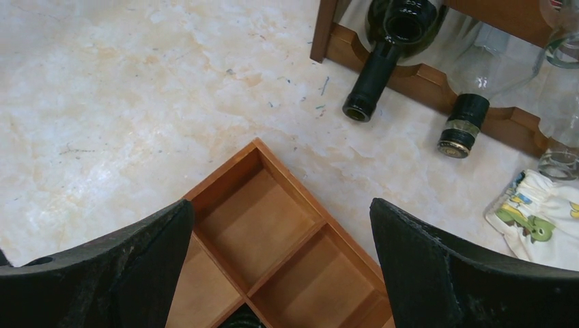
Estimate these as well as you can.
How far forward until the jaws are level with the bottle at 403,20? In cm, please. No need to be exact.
10 cm ahead.
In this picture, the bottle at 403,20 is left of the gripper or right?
Going by the photo, right.
